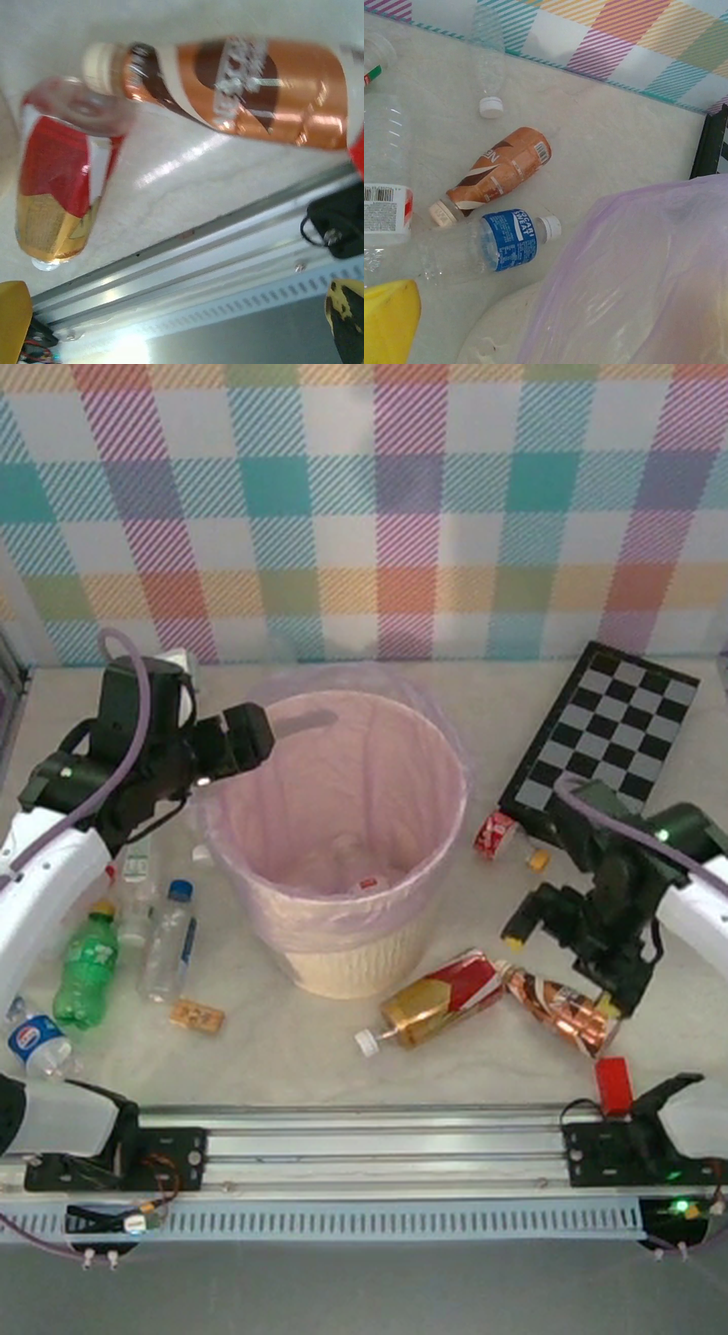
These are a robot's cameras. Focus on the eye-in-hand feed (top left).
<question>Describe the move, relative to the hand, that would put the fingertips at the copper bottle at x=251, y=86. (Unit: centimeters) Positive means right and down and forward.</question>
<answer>[3.8, -5.0, 8.8]</answer>
